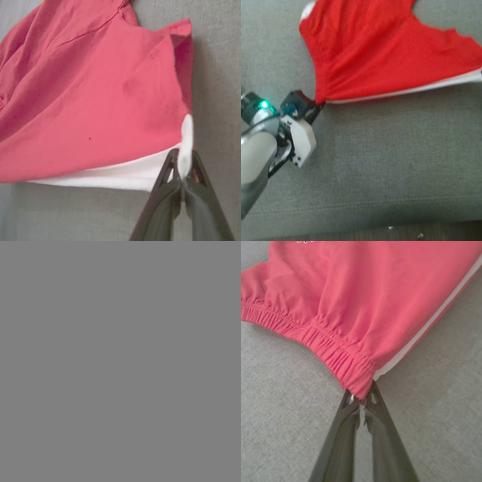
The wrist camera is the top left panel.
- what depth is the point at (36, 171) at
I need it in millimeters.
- 249 mm
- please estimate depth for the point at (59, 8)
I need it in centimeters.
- 33.4 cm
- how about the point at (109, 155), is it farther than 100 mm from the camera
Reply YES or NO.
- YES
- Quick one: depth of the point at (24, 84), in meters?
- 0.310 m
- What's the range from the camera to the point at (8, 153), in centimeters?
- 29.7 cm
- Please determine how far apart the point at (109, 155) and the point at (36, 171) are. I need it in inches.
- 3.9 in
